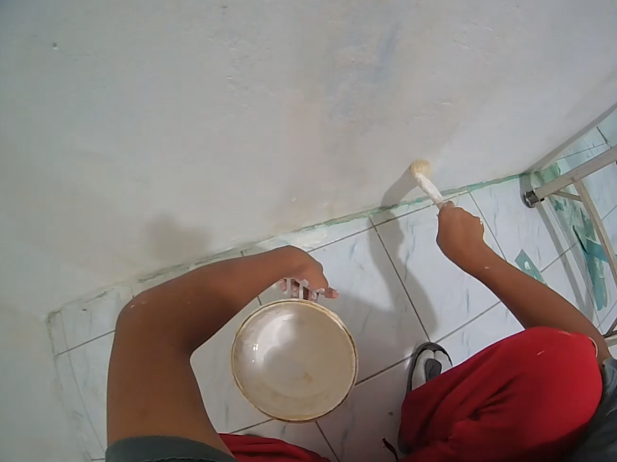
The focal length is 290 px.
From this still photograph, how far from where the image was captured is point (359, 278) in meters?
0.606

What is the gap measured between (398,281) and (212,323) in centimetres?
45.7

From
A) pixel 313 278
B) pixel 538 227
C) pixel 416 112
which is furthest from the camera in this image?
pixel 538 227

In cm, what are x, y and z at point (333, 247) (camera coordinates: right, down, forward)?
(5.4, 3.6, 63.1)

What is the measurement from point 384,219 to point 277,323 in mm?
337

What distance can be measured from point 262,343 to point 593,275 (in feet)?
3.393

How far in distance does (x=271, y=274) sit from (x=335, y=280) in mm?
276

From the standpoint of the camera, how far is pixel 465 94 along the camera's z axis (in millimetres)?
335

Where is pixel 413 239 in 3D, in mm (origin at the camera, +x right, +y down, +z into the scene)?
(244, 18, 645)

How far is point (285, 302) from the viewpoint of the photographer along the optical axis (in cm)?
40.6

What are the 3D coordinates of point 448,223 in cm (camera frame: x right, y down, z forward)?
(21.5, -1.4, 41.1)

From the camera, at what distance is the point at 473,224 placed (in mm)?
395

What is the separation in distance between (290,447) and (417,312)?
0.454m

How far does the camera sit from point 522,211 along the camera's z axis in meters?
0.671

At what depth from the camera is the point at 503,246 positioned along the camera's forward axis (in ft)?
2.088

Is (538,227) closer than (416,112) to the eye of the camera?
No

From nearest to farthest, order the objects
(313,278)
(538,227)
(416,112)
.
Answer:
1. (416,112)
2. (313,278)
3. (538,227)

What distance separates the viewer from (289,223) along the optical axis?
60.5cm

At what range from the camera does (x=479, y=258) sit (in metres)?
0.353

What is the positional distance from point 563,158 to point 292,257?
1.129 meters

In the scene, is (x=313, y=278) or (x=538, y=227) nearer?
(x=313, y=278)

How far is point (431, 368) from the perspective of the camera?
0.491 m
